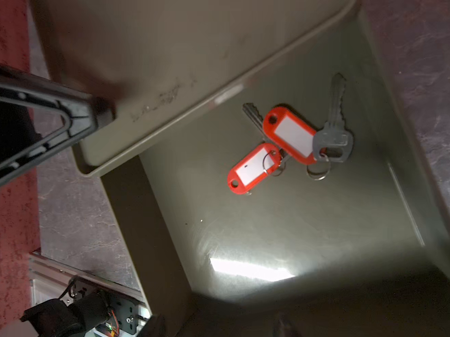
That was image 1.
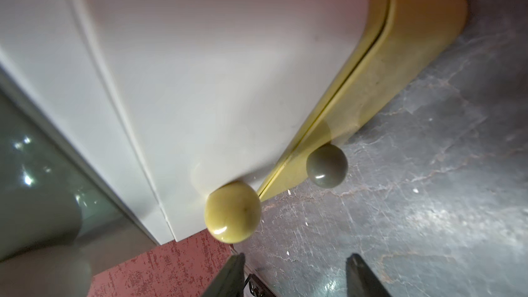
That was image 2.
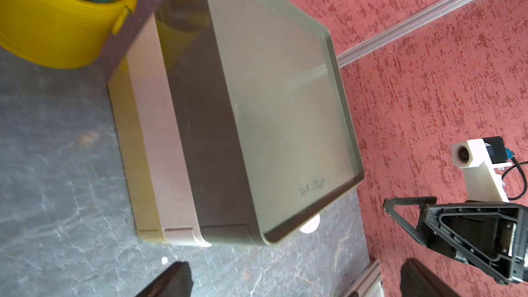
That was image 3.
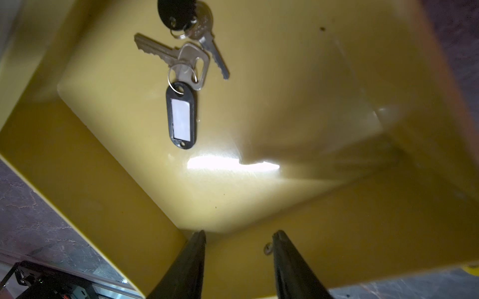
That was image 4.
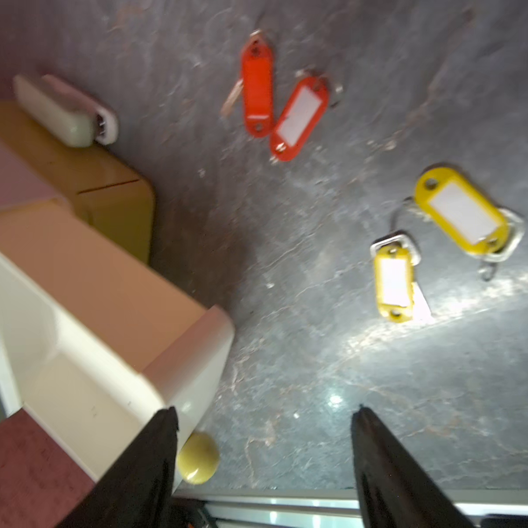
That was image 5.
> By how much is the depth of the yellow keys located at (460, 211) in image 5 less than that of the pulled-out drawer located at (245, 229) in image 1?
4.8 cm.
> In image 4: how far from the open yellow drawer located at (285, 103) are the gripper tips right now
8.4 cm.
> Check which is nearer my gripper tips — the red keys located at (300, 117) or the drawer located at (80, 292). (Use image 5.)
The drawer.
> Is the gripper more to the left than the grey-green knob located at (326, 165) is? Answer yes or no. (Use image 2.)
Yes.
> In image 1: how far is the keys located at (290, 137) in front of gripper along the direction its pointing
10.7 cm.
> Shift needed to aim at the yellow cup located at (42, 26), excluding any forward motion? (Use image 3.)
Left by 22.0 cm, up by 8.8 cm.
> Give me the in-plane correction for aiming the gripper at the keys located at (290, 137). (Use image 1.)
Right by 5.4 cm, up by 5.1 cm.
